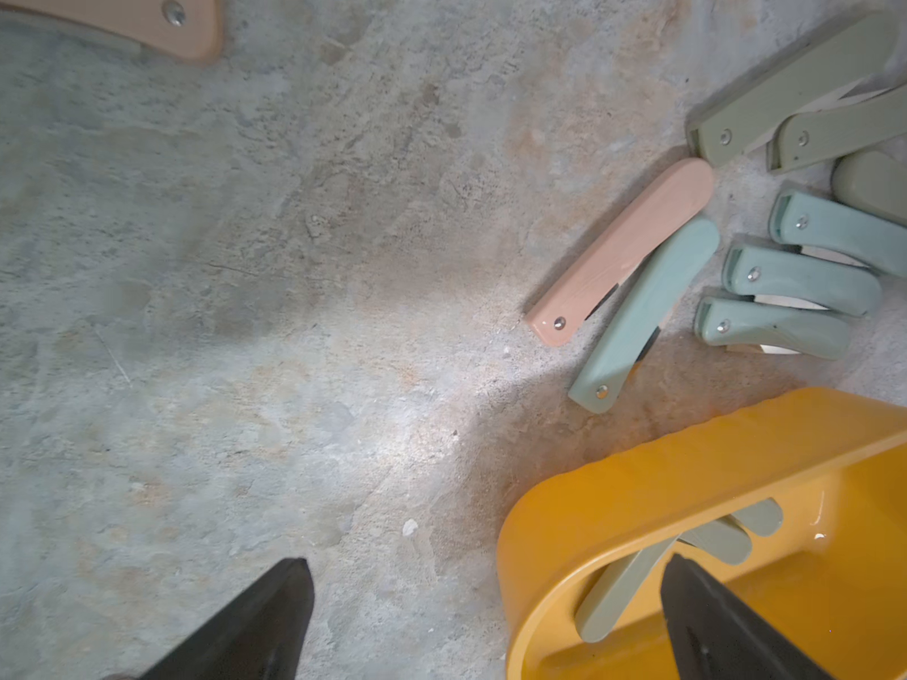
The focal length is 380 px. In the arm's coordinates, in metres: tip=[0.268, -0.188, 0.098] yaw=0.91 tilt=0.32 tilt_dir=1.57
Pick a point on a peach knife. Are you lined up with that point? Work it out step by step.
Peach knife: at (621, 253)
Spot straight below the gripper: (443, 420)
Error right in the image ≈ 0.076 m
Error up in the image ≈ 0.070 m
Image right, in the arm's axes = (cos(yaw), sin(yaw)) = (cos(0.91), sin(0.91)) = (0.614, 0.790)
Image up, in the arm's axes = (-sin(yaw), cos(yaw)) = (-0.790, 0.614)
Move = error right * image right + error up * image up = 0.076 * (0.614, 0.790) + 0.070 * (-0.790, 0.614) = (-0.009, 0.103) m
Goal = tip + move = (0.268, -0.188) + (-0.009, 0.103) = (0.259, -0.085) m
Length of the move = sqrt((-0.009)^2 + 0.103^2) = 0.103 m
Lined up (within 0.02 m)? 0.103 >= 0.02, so no
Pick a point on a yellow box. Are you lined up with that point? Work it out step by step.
Yellow box: at (694, 471)
Spot straight below the gripper: (443, 420)
Error right in the image ≈ 0.099 m
Error up in the image ≈ -0.014 m
Image right, in the arm's axes = (cos(yaw), sin(yaw)) = (cos(0.91), sin(0.91)) = (0.614, 0.790)
Image up, in the arm's axes = (-sin(yaw), cos(yaw)) = (-0.790, 0.614)
Move = error right * image right + error up * image up = 0.099 * (0.614, 0.790) + (-0.014) * (-0.790, 0.614) = (0.072, 0.070) m
Goal = tip + move = (0.268, -0.188) + (0.072, 0.070) = (0.340, -0.118) m
Length of the move = sqrt(0.072^2 + 0.070^2) = 0.100 m
Lined up (within 0.02 m)? 0.100 >= 0.02, so no
